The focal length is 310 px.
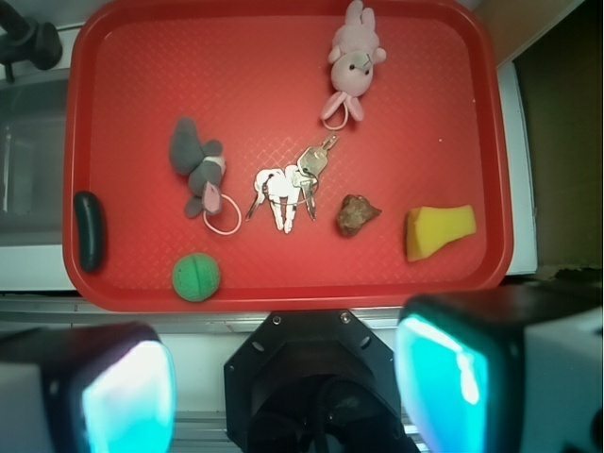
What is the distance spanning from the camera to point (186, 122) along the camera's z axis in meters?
0.241

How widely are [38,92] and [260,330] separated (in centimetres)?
32.8

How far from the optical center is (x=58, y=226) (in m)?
0.289

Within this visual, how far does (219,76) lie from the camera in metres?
0.296

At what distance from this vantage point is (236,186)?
0.290m

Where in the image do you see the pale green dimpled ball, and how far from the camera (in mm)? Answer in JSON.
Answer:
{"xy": [196, 276], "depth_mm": 257}

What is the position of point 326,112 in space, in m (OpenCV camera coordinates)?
(0.035, -0.106, 0.277)

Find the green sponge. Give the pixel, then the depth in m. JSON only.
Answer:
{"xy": [439, 231], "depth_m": 0.258}

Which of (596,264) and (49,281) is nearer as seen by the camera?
(596,264)

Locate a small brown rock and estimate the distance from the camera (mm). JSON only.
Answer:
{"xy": [358, 213], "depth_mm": 258}

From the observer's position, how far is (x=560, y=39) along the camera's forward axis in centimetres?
24.1

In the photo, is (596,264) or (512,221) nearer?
(596,264)

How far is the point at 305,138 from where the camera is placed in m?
0.293

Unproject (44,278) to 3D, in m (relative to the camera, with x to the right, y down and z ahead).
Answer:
(-0.235, 0.047, 0.287)

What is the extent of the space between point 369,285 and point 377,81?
196mm

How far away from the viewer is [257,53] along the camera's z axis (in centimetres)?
29.7

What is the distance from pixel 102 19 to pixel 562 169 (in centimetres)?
46.1

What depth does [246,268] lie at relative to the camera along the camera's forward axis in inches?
11.26

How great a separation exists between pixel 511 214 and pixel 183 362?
1.087ft

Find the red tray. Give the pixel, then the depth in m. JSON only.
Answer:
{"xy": [284, 57], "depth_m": 0.298}
